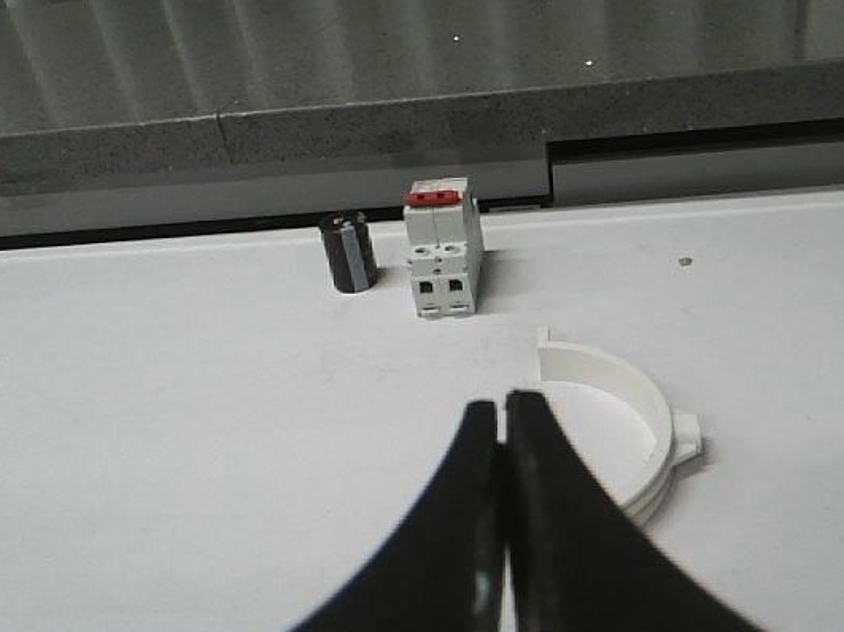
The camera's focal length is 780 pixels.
In the real world, the longest dimension of the dark cylinder is about 2.0 in.
To fit around the dark cylinder, the fingers should spread 1.2 in.
The depth of the dark cylinder is 19.5 in.
The distance from the camera to the white red-topped breaker comes out to 17.9 in.
